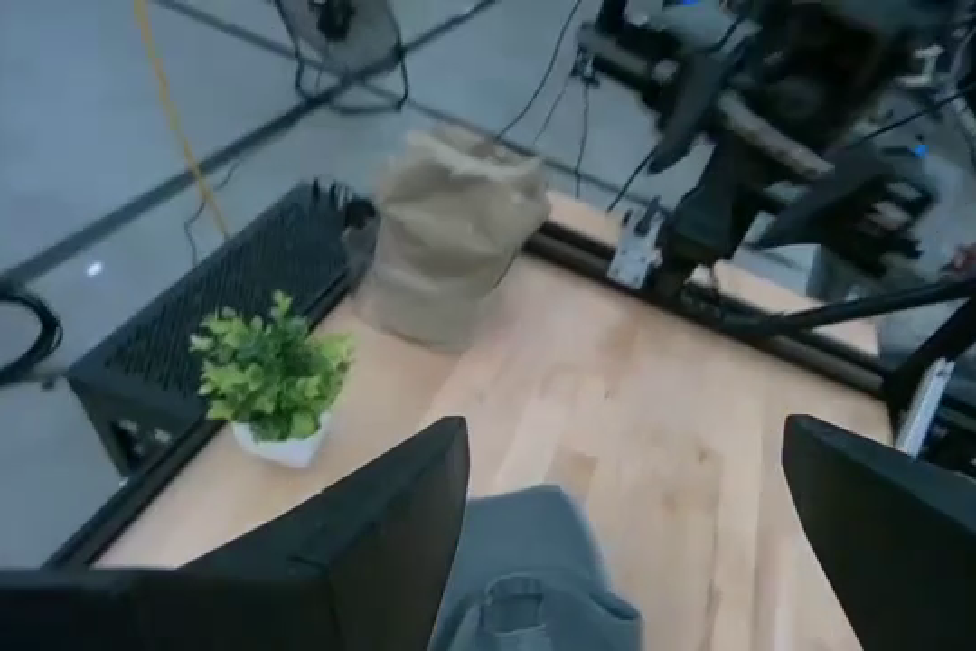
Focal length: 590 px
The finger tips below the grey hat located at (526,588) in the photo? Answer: No.
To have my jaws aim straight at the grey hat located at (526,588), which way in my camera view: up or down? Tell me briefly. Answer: Head down to aim at the grey hat located at (526,588).
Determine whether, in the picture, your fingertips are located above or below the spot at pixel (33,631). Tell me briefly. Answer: In the picture, the fingertips are above the spot at pixel (33,631).
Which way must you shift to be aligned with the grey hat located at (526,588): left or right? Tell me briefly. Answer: left
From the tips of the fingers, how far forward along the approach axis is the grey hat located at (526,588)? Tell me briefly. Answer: 29.9 centimetres along the approach axis.
